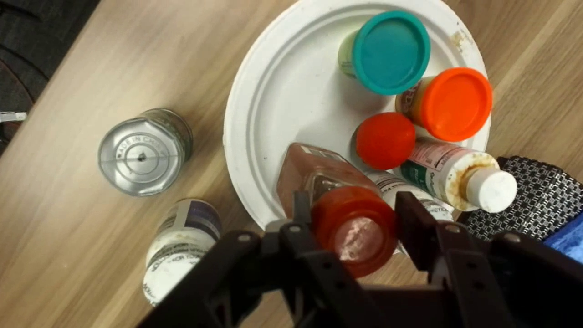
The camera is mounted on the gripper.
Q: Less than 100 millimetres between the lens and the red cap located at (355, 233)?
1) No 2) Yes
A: 1
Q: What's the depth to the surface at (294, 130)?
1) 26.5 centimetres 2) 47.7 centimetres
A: 1
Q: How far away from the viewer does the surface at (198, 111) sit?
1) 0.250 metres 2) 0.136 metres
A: 1
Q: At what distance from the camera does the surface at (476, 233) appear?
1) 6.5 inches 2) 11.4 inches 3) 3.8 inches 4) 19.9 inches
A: 2
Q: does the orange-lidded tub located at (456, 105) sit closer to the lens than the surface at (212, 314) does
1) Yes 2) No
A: 2
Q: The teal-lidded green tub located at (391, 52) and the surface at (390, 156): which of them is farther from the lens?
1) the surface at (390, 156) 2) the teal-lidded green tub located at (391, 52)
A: 1
